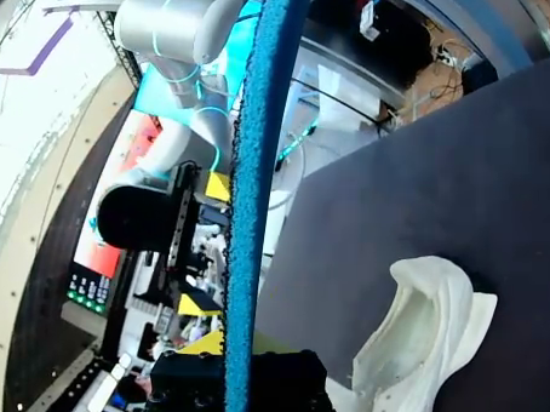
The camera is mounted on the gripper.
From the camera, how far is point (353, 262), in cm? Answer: 48.3
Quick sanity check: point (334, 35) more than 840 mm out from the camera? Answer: Yes
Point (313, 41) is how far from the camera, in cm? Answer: 150.5
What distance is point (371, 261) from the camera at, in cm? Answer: 42.8
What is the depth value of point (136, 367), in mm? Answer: 5637
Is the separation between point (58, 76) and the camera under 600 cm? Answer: Yes
